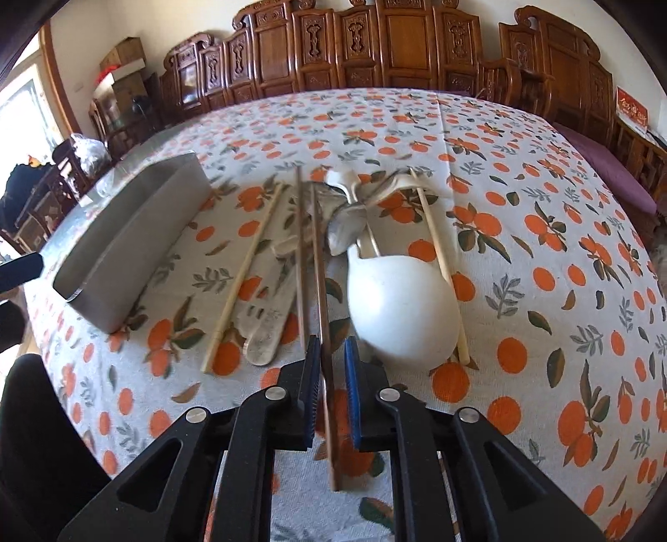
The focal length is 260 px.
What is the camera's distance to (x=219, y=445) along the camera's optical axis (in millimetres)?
62

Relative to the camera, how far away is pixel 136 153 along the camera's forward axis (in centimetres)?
61.9

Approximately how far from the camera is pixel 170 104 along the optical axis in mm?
1301

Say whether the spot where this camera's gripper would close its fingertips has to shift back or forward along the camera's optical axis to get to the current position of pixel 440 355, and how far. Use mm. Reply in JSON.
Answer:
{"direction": "back", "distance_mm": 27}

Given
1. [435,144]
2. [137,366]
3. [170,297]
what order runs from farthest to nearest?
[435,144] → [170,297] → [137,366]

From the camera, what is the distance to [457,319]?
0.100 meters

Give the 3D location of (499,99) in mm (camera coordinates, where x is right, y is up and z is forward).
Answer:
(527, 574, 523)

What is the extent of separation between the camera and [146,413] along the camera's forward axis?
119 millimetres

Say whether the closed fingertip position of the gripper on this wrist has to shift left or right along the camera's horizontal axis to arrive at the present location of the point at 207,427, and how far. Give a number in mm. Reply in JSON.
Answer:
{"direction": "left", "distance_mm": 38}

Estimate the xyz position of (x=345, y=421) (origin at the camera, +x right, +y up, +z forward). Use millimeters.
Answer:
(7, -68, 111)

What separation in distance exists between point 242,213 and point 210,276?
0.075 metres

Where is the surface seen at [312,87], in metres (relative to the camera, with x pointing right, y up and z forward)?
(-0.102, 1.000, 1.050)

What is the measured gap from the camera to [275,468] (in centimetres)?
9.9

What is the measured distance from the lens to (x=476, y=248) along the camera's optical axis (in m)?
0.163

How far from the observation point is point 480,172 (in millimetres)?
223

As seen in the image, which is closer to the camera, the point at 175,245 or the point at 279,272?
the point at 279,272

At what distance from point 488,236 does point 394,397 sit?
0.503 feet

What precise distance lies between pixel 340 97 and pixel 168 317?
1.795 feet

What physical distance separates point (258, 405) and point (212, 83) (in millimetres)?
1847

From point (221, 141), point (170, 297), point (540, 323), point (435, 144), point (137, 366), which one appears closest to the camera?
point (540, 323)

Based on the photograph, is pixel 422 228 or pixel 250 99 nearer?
pixel 422 228

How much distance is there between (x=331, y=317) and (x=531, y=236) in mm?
175

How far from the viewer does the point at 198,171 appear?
23.3 cm

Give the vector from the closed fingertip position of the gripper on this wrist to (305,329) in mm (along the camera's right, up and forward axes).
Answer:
(-16, 9, 14)

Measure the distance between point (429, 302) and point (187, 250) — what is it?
0.676 feet

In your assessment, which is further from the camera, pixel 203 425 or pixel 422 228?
pixel 422 228

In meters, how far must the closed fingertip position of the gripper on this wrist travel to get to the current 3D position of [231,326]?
0.070
